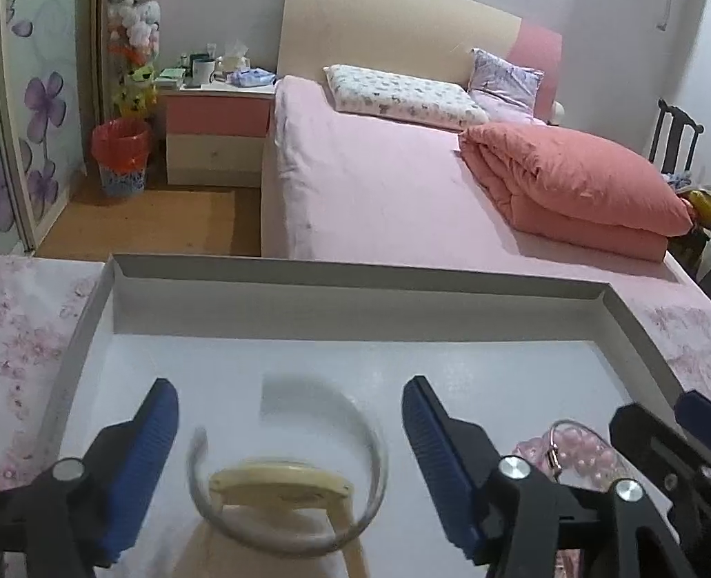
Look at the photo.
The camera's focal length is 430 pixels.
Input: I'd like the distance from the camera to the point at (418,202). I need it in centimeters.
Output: around 107.2 centimeters
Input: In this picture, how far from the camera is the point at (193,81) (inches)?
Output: around 59.2 inches
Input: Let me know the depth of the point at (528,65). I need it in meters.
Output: around 1.859 meters
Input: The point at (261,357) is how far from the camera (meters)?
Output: around 0.202 meters
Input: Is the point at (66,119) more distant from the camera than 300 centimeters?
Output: no
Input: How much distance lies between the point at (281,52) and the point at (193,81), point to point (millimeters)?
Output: around 428 millimeters
